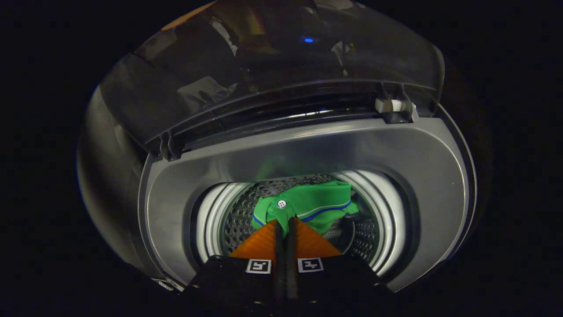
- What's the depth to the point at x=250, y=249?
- Somewhere near 8.8 centimeters.
